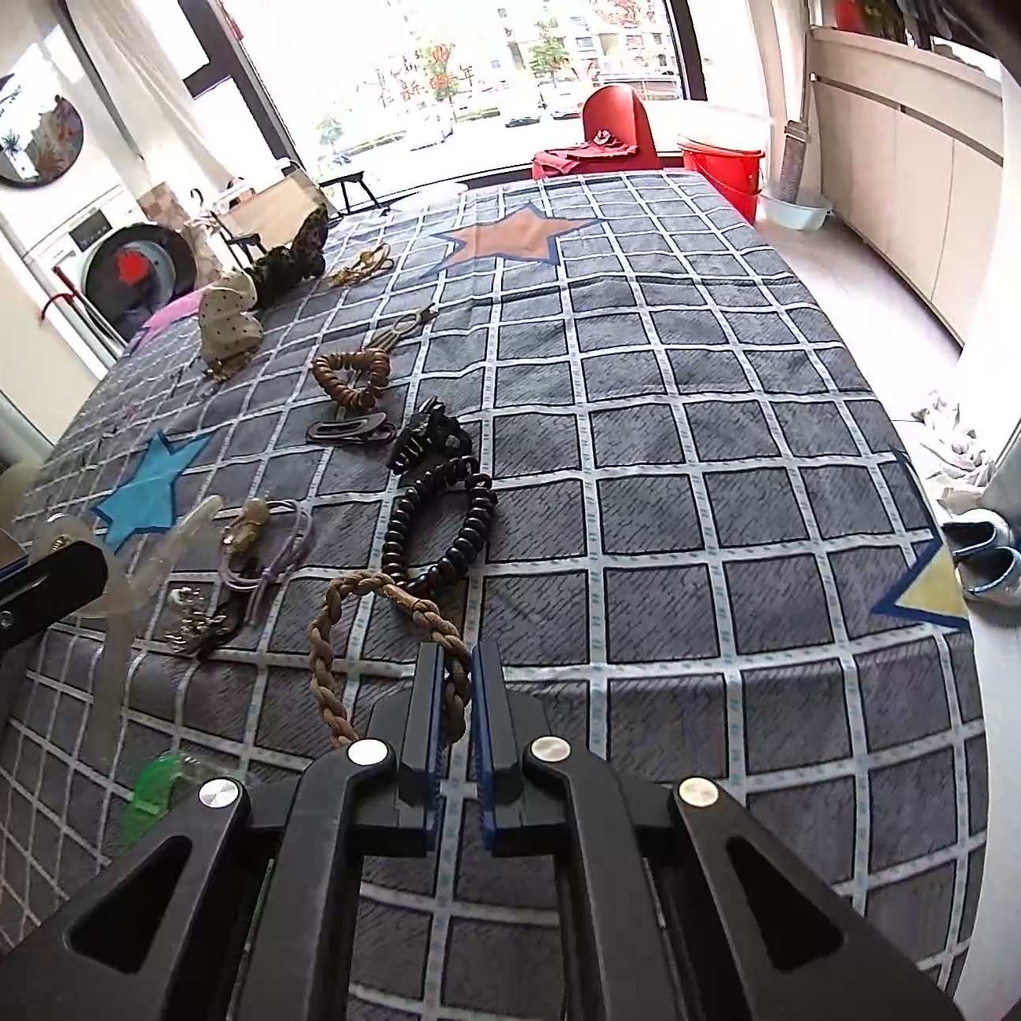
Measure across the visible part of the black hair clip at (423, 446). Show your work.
Real size ≈ 3.6 cm
Opposite edges: (394, 471), (456, 420)
Size in pixels = √((456 - 394)² + (471 - 420)²) = 80 px
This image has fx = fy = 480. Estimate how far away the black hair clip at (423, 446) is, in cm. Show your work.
Distance from the camera = focal length × real size / size in pixels = 480 × 3.6 / 80 = 21.6 cm
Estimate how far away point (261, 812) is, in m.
0.066
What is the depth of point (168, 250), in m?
1.415
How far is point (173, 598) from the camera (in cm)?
21.2
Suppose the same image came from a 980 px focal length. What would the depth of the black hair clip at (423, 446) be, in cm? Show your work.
Distance from the camera = focal length × real size / size in pixels = 980 × 3.6 / 80 = 44.1 cm
